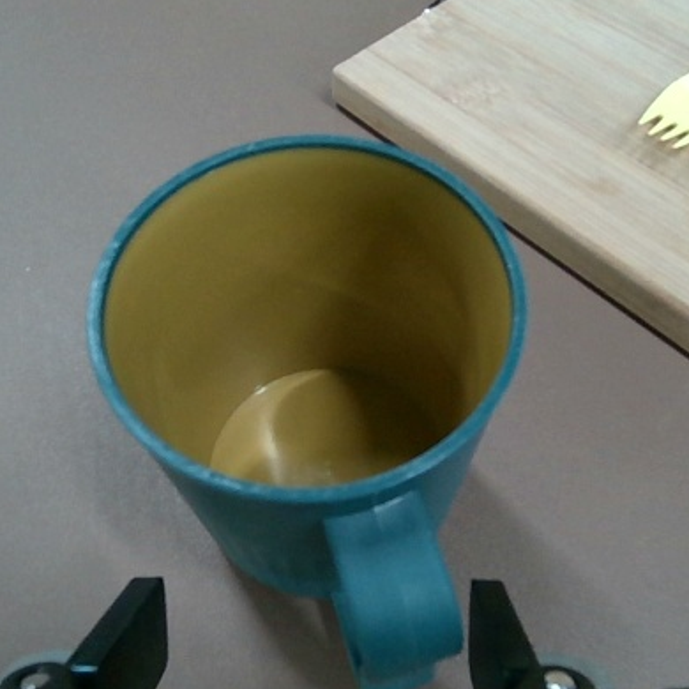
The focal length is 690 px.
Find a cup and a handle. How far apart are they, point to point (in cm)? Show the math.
Cup: at (308, 320), depth: about 19.9 cm
Handle: at (398, 608), depth: about 11.1 cm
Offset in the image plane: about 5.8 cm
Depth offset = 19.9 - 11.1 = 8.8 cm
Straight-line distance = sqrt(offset in the image plane^2 + depth offset^2) = sqrt(5.8^2 + 8.8^2) = 10.5 cm
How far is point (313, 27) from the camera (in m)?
0.33
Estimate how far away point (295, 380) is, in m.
0.22
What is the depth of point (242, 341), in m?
0.19
